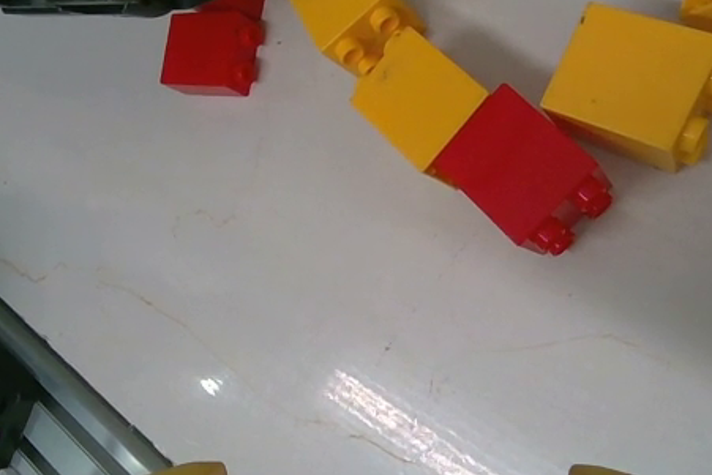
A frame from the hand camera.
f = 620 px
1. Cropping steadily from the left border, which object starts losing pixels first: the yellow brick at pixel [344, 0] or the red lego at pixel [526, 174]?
the yellow brick
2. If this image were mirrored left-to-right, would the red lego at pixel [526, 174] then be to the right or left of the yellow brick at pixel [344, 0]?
left
